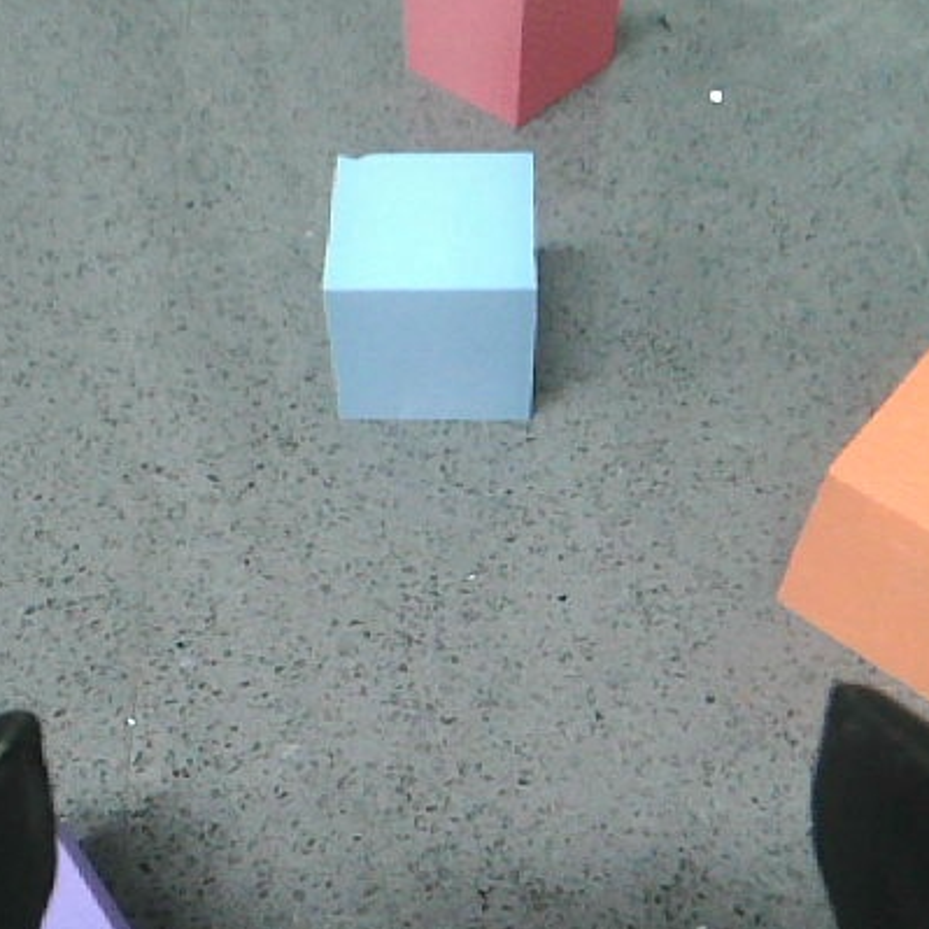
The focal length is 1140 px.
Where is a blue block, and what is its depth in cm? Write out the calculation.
Location: (429, 259)
Opposite edges: (430, 154), (430, 417)
Span in pixels = 417 - 154 = 263 px
Real span ~ 8.2 cm
Distance = focal length * real span / span in pixels = 1140 * 8.2 / 263 = 35.5 cm
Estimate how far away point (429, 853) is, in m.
0.28
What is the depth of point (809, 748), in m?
0.30
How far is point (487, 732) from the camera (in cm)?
30.4
